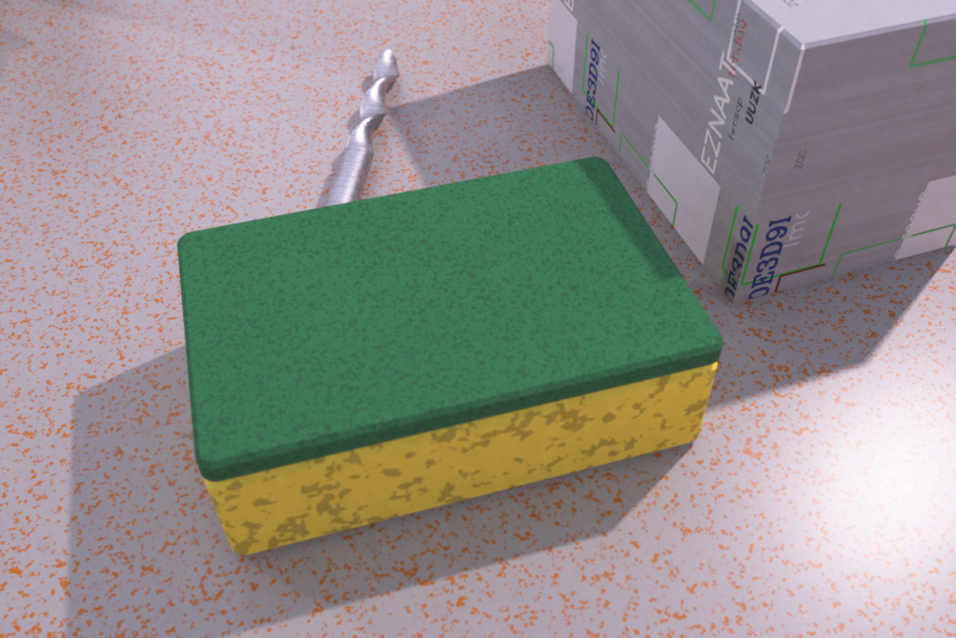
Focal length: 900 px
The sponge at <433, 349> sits eighteen centimetres from the camera.
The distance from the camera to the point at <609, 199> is twenty-one centimetres.
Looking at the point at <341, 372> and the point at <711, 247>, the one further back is the point at <711, 247>.
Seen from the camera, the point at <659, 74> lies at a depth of twenty-four centimetres.
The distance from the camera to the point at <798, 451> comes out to twenty centimetres.
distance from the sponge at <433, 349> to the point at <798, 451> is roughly nine centimetres
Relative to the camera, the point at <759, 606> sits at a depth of eighteen centimetres.
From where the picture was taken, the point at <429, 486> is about nineteen centimetres away.
